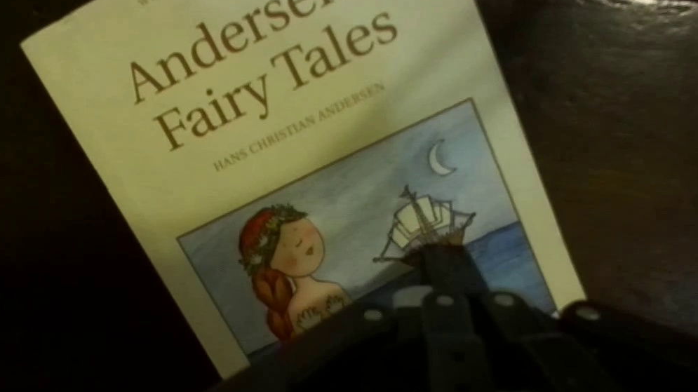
<question>Give the depth of the spot at column 280, row 239 relative to the camera. Use inches.</question>
<answer>The depth is 7.1 inches.</answer>
<question>What is the distance between the camera and the spot at column 84, row 56? Use inches.</question>
<answer>Depth: 6.8 inches.</answer>
<question>Estimate the camera's range to the spot at column 52, row 19. Use inches.</question>
<answer>I'd estimate 6.8 inches.</answer>
<question>Please determine how far apart the spot at column 457, row 64 and the spot at column 503, row 30 are. Use inches.</question>
<answer>I get 0.7 inches.</answer>
<question>Could you estimate how far the spot at column 281, row 67 is from the camera? Use inches.</question>
<answer>6.7 inches, roughly.</answer>
<question>Give me the depth of the spot at column 503, row 30. Use inches.</question>
<answer>About 6.6 inches.</answer>
<question>Give me the depth of the spot at column 457, row 64. Use inches.</question>
<answer>Estimated at 6.7 inches.</answer>
